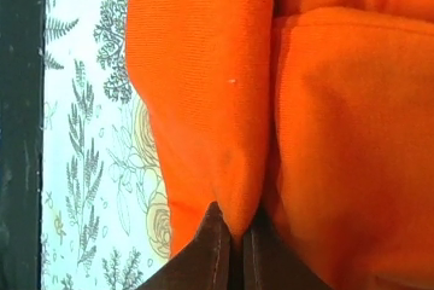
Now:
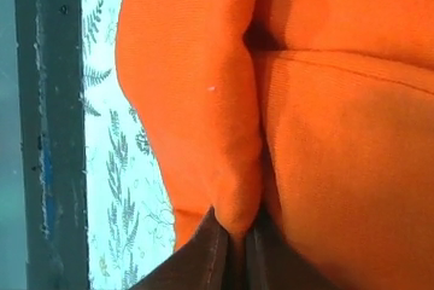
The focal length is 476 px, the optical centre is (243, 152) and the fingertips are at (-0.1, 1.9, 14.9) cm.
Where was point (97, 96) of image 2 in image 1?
[60, 48]
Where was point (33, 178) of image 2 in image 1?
out of view
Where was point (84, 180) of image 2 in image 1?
[41, 138]
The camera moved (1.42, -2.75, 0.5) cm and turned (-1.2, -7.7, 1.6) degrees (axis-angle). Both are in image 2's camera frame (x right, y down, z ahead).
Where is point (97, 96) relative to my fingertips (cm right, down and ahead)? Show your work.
Match in image 1: (60, 48)
Lens distortion: small
Without the rotation = (60, 48) rotated by (1.2, 7.7, -1.6) degrees = (127, 46)
Parallax in y = 46 − 96 = -50 px
Pixels from centre = 46 − 152 = -106 px
Depth = (focal length × move down − pixels from centre × move ahead) ÷ parallax = (476 × (-2.75) − (-106) × 0.5) ÷ (-50) = (-1309 − (-53)) ÷ (-50) = -1256 ÷ (-50) = 25.1 cm
Right of the camera = (x − centre x) × depth ÷ focal length = (97 − 243) × 25.1 ÷ 476 = -7.7 cm
Down from the camera = (y − centre y) × depth ÷ focal length = (96 − 152) × 25.1 ÷ 476 = -3.0 cm
From the fingertips = (right, down, depth) − fingertips = (-7.7, -3.0, 25.1) − (-0.1, 1.9, 14.9) = (-7.6, -4.9, 10.2) cm
Would the fingertips close on that exact spot? no
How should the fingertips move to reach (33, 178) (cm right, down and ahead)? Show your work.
Match in image 1: out of view, so can't triangulate
Depth by eye ≈ 35.9 cm
Right of the camera ≈ -16.0 cm
Down from the camera ≈ 1.9 cm
From the fingertips = (right, down, depth) − fingertips = (-16.0, 1.9, 35.9) − (-0.1, 1.9, 14.9) = (-15.9, 0.0, 21.0) cm
Would the fingertips close on that exact spot? no
